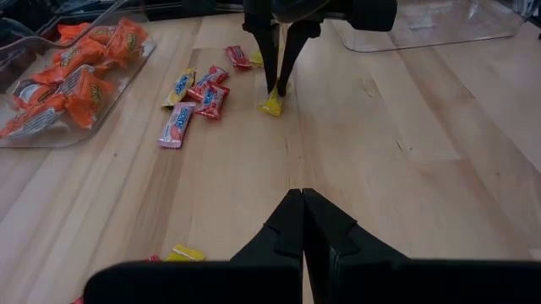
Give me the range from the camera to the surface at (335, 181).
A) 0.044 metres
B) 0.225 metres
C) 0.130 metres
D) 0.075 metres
B
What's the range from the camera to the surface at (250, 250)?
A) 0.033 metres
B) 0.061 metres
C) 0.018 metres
B
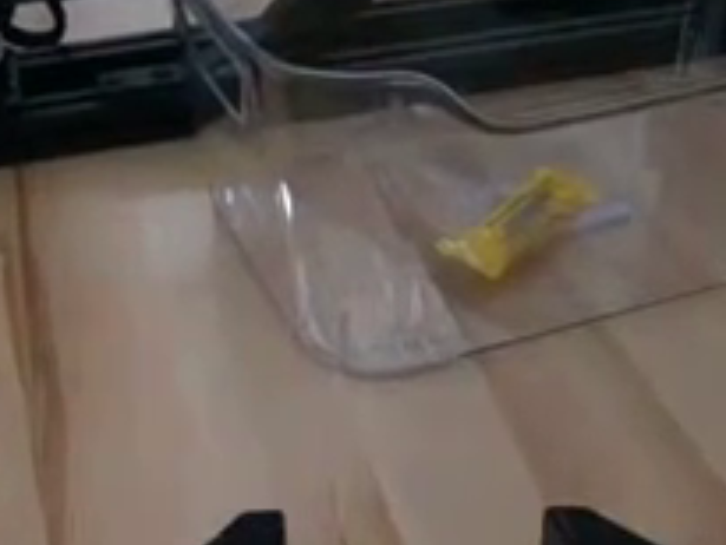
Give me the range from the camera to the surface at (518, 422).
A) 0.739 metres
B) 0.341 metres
B
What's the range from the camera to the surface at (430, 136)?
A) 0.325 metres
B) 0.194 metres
A
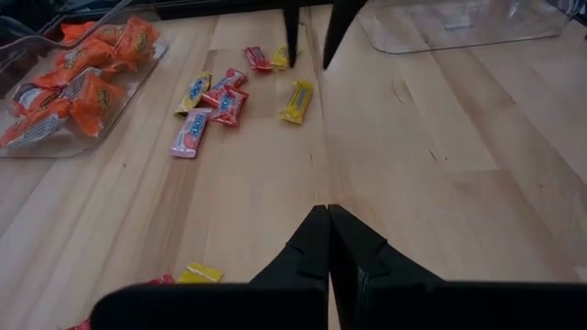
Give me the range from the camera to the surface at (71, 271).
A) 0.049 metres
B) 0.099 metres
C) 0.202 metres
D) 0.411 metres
C
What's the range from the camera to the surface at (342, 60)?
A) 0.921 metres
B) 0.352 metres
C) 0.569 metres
B
